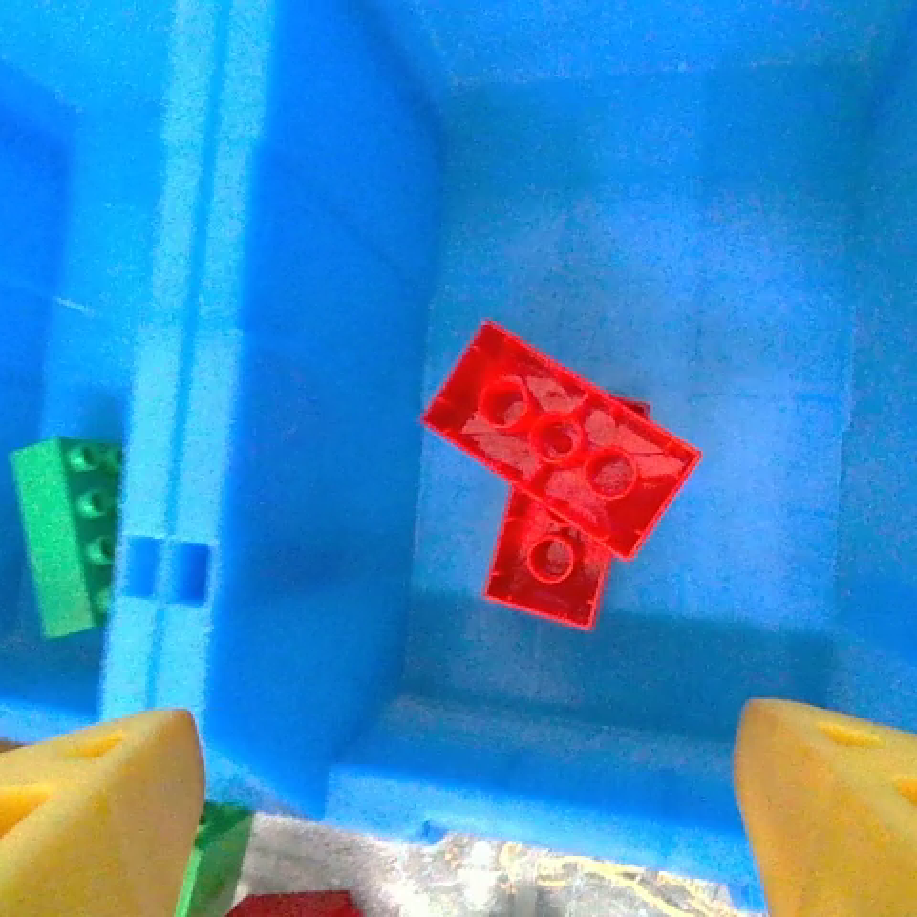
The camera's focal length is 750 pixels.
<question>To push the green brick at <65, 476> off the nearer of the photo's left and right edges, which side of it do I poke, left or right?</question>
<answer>Right</answer>
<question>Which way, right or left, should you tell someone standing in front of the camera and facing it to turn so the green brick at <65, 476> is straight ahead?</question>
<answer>Right</answer>
